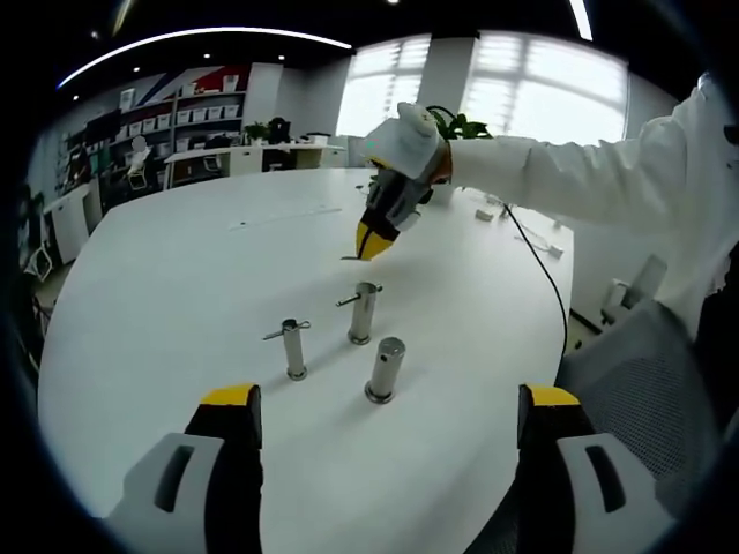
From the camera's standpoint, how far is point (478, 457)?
15.8cm

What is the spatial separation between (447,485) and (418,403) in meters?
0.083

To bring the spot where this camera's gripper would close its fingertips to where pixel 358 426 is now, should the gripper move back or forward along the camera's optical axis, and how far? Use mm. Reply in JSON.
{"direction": "forward", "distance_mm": 58}

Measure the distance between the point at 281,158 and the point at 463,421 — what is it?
4375 mm

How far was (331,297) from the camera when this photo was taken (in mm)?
307

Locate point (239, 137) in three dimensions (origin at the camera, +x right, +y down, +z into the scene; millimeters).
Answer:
(-2401, -2372, 2979)

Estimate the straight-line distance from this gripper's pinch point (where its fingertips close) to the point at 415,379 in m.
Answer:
0.119

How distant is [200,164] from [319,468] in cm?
499.3

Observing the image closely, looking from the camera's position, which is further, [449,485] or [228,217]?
[228,217]

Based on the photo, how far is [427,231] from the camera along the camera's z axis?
22.88 inches

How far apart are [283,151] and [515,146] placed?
166.21 inches

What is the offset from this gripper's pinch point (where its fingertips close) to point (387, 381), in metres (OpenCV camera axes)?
(-0.002, 0.021, 0.068)

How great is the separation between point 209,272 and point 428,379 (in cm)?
32.8

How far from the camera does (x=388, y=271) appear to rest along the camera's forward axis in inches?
15.20

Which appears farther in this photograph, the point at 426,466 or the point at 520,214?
the point at 520,214

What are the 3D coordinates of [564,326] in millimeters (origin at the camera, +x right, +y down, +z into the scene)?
(320, 79, 347)

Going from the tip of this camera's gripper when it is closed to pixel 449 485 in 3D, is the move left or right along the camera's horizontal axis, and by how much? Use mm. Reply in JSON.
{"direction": "right", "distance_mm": 47}

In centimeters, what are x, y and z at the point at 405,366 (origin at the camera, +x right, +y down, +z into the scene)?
(2.1, 8.6, 23.7)

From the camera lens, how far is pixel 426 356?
0.832 ft

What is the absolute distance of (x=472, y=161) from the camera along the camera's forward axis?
0.249 metres

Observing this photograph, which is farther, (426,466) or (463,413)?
(463,413)

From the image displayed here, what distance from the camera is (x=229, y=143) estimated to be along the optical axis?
2.532 metres

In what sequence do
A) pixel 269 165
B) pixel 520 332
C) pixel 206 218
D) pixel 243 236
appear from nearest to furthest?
pixel 520 332 < pixel 243 236 < pixel 206 218 < pixel 269 165

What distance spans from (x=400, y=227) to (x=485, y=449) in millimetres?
257

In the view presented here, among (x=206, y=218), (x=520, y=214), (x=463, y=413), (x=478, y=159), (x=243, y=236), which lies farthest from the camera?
(x=520, y=214)

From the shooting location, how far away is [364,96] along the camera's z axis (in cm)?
306.9

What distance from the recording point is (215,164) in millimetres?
3030
